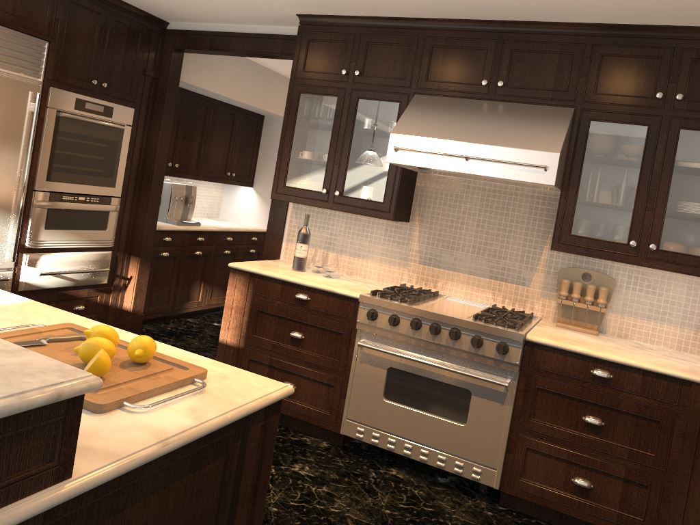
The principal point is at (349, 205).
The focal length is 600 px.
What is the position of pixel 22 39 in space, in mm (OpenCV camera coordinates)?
(-2095, -1062, 3857)

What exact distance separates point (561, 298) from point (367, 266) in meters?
1.27

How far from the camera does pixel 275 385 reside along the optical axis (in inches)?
66.1

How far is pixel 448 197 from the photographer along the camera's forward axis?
388 cm

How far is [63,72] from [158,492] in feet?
11.8

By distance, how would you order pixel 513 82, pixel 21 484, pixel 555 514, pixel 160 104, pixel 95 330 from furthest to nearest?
pixel 160 104, pixel 513 82, pixel 555 514, pixel 95 330, pixel 21 484

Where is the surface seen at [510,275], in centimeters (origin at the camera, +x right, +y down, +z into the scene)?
(99, 43, 370)

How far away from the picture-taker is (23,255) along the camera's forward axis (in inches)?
161

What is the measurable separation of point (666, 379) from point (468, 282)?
50.2 inches

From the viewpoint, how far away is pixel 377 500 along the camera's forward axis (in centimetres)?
296

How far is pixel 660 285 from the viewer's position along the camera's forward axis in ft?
11.0

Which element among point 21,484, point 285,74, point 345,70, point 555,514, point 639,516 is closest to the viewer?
point 21,484

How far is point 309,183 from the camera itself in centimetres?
398

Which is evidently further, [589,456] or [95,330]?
[589,456]

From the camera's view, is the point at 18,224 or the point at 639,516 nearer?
the point at 639,516

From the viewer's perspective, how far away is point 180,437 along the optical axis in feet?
4.19

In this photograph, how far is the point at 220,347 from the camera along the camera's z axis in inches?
150

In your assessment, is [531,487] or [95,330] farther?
[531,487]

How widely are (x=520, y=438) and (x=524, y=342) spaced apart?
485 mm

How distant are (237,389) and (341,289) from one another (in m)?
1.91

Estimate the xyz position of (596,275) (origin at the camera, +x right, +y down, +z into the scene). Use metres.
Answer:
(1.40, 0.40, 3.44)

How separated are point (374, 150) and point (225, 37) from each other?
1.71 metres

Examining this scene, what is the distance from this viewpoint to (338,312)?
350cm
